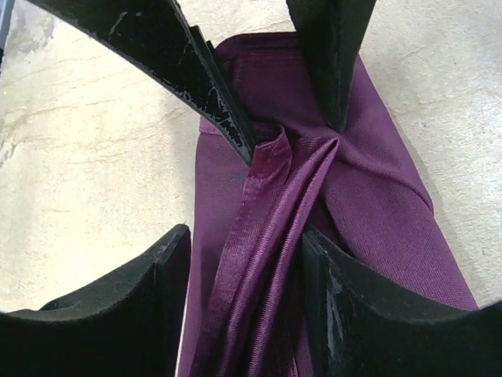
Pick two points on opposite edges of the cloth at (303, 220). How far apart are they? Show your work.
Actual size ≈ 9.7 cm
Edges: (195, 211), (439, 232)
Size in the image = √((439 − 195)² + (232 − 211)²) = 245 px
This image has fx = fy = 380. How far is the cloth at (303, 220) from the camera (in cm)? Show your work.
Distance from the camera = focal length × actual size / size in the image = 380 × 9.7 / 245 = 15.0 cm
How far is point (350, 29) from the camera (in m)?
0.112
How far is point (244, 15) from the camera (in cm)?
22.1
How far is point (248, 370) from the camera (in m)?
0.130
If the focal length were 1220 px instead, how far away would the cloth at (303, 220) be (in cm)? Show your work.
Distance from the camera = focal length × actual size / size in the image = 1220 × 9.7 / 245 = 48.3 cm
